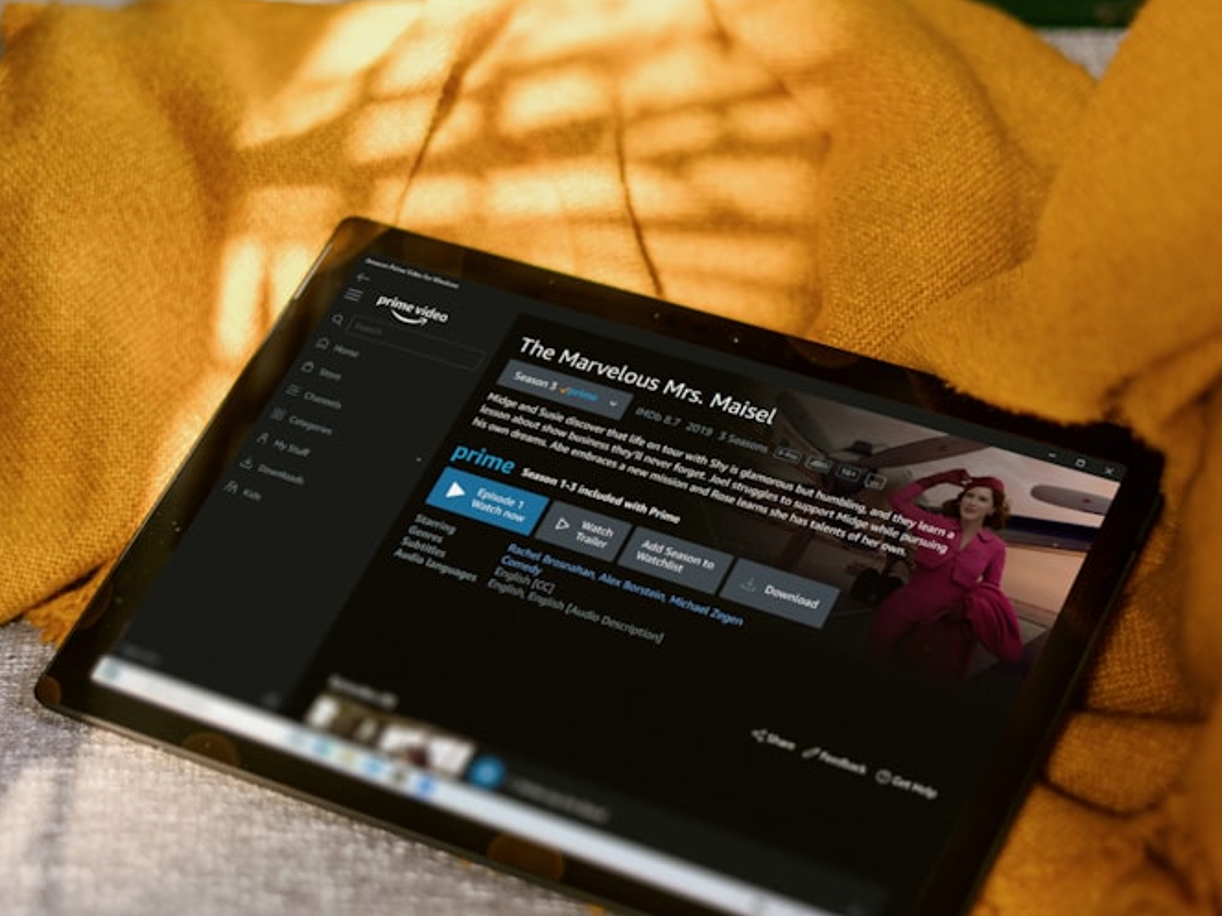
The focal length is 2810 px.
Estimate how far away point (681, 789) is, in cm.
86.6
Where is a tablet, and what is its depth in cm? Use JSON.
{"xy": [618, 601], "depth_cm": 90.6}
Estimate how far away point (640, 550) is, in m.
0.916
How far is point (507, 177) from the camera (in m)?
1.050
